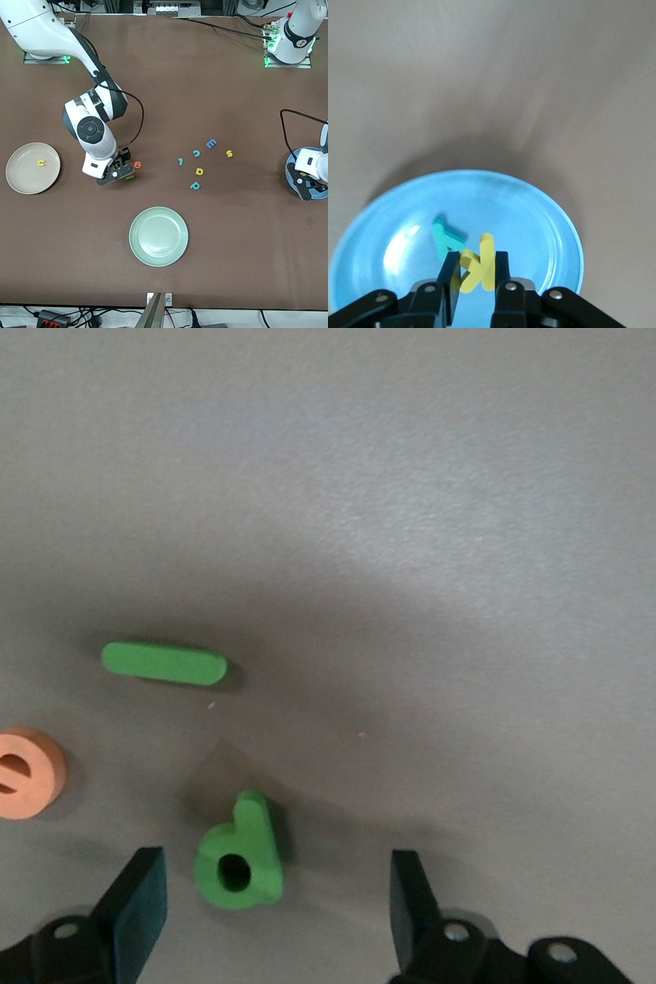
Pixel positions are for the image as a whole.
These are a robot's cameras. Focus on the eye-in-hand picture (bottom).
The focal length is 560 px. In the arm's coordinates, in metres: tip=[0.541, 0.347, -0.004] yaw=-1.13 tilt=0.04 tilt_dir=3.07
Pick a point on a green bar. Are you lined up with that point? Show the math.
Green bar: pixel (164, 660)
Where the gripper would land: (281, 875)
Offset right in the picture ≈ -0.030 m
Offset up in the picture ≈ 0.065 m
Picture right, in the arm's axes = (cos(yaw), sin(yaw)) = (cos(-1.13), sin(-1.13)) = (0.427, -0.904)
Picture up, in the arm's axes = (-sin(yaw), cos(yaw)) = (0.904, 0.427)
Move = offset right × picture right + offset up × picture up = -0.030 × (0.427, -0.904) + 0.065 × (0.904, 0.427) = (0.046, 0.055) m
Goal = tip + move = (0.541, 0.347) + (0.046, 0.055) = (0.587, 0.402) m
Length of the move = √(0.046² + 0.055²) = 0.072 m
Lined up (within 0.02 m)? 0.072 ≥ 0.02, so no
